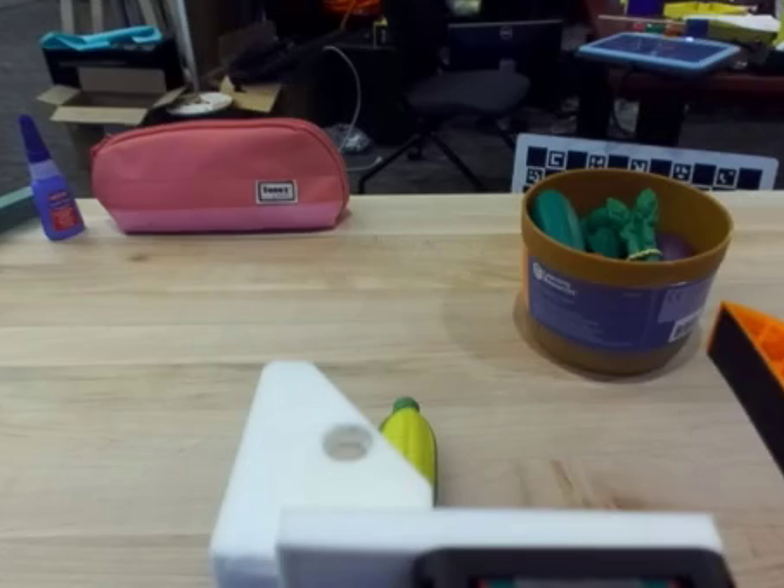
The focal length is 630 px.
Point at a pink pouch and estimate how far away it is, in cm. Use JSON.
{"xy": [218, 177], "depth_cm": 60.1}
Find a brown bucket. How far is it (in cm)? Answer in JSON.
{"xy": [622, 277], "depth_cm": 37.5}
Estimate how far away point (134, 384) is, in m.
0.425
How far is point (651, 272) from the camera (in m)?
0.369
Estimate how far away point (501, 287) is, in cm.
52.2
